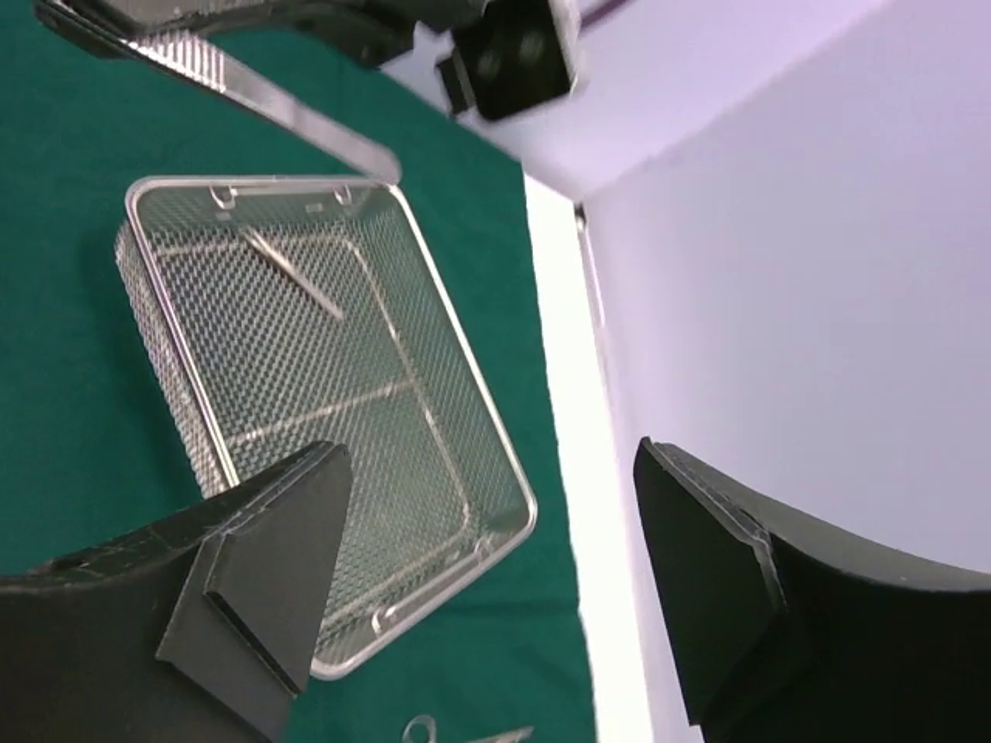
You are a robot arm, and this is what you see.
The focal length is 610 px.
Left/right offset of the green cloth @ (95, 465) with respect to the end effector? Give it in mm. Just the number. Positive means right.
-250
What's the approach-axis offset to the green cloth @ (95, 465) from the fingertips? Give it in mm. Just the number.
120
